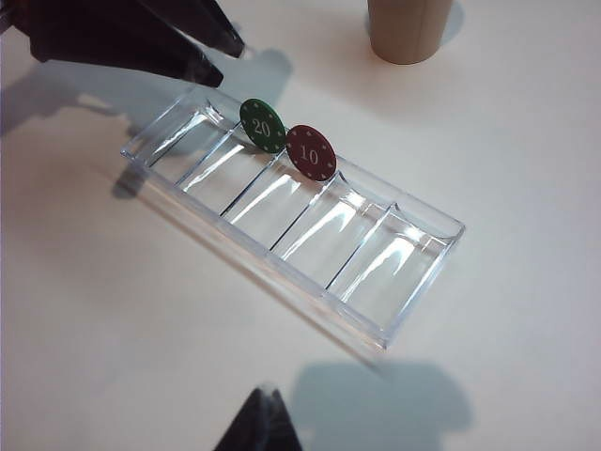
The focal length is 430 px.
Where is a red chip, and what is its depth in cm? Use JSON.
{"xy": [312, 154], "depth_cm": 26.0}
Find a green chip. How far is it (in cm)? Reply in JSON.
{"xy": [261, 122], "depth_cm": 27.3}
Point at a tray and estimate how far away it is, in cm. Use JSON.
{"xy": [362, 246], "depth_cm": 25.3}
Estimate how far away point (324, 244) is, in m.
0.256
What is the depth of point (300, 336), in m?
0.231
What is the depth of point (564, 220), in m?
0.247
